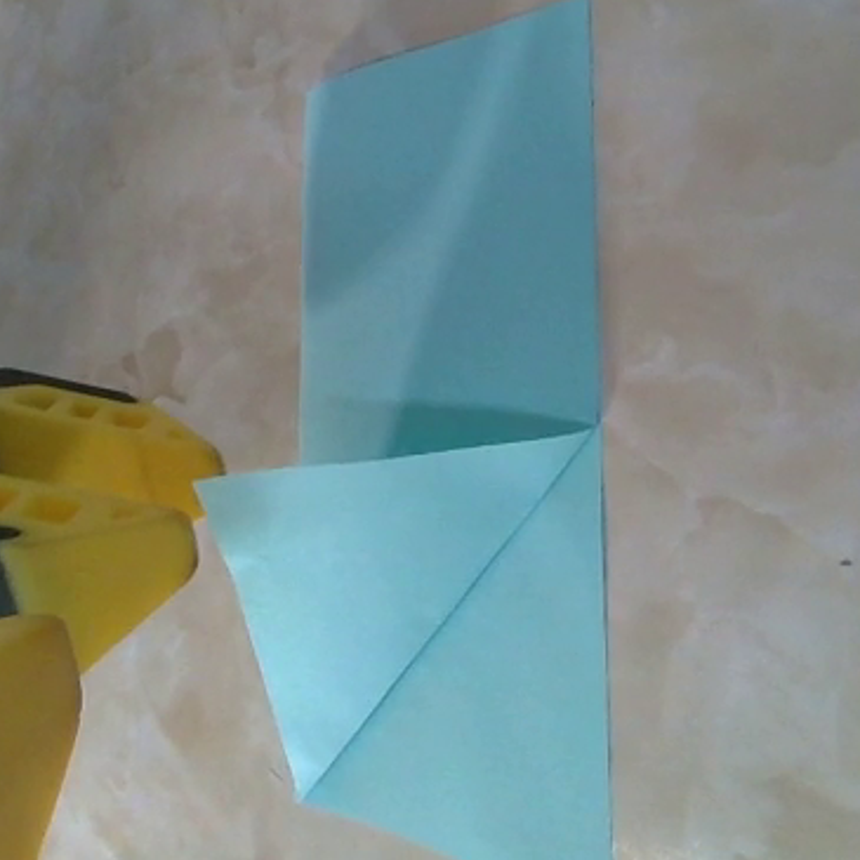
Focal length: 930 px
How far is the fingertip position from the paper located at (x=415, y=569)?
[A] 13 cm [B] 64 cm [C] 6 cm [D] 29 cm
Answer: [A]
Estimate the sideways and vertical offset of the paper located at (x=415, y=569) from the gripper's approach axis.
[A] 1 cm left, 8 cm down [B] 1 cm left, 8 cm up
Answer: [A]
